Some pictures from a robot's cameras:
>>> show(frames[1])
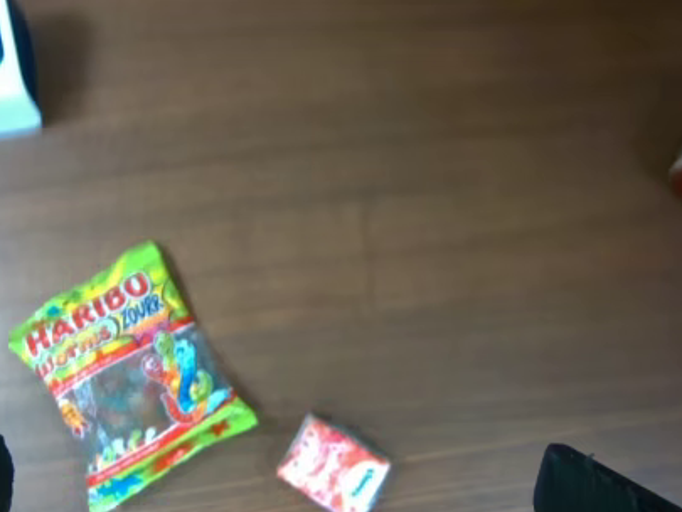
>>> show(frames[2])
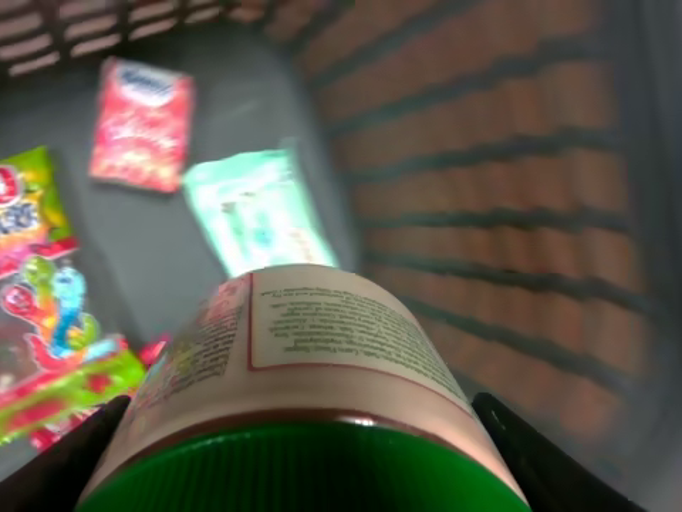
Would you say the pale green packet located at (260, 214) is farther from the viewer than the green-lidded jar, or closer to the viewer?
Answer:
farther
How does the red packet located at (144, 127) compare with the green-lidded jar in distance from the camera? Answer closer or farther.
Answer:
farther
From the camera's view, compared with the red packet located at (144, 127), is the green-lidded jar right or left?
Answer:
right
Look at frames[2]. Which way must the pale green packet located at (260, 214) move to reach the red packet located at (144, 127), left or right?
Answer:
left
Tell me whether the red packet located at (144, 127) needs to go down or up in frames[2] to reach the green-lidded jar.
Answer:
down
